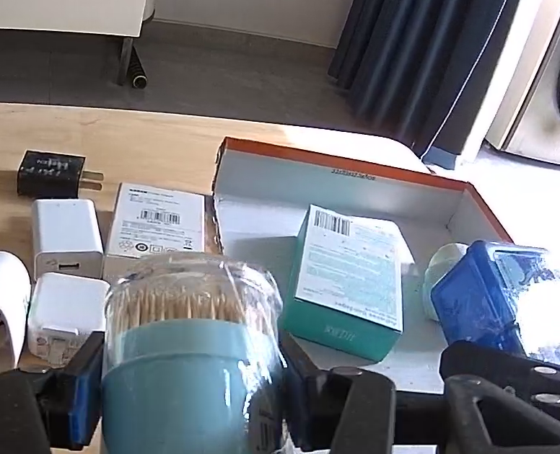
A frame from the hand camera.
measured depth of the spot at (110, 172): 39.9 cm.
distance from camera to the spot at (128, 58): 130.0 cm.
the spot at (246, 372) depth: 11.5 cm.
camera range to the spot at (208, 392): 10.8 cm.
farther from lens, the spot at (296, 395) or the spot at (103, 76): The spot at (103, 76).
